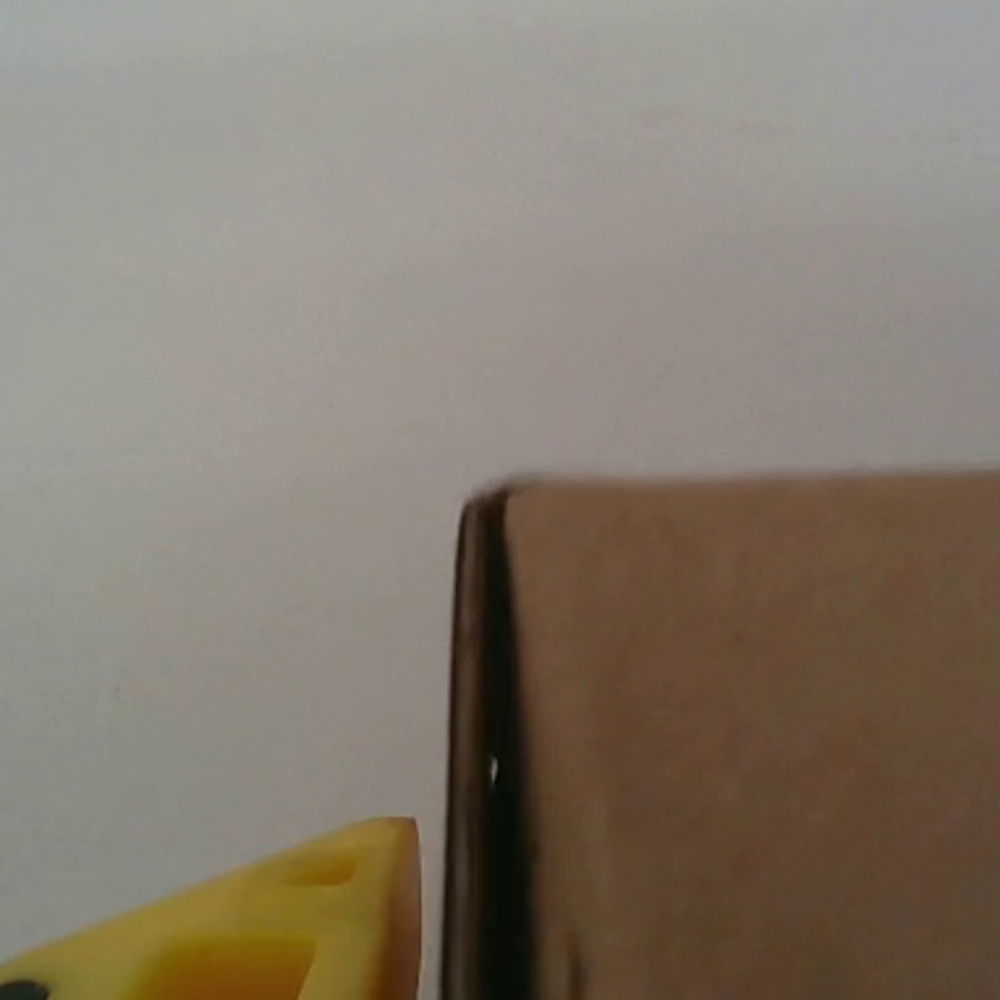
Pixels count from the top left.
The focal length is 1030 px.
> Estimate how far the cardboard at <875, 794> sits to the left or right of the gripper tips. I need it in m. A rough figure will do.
Right: 0.04 m
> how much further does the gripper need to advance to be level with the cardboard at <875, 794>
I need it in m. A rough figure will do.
0.03 m
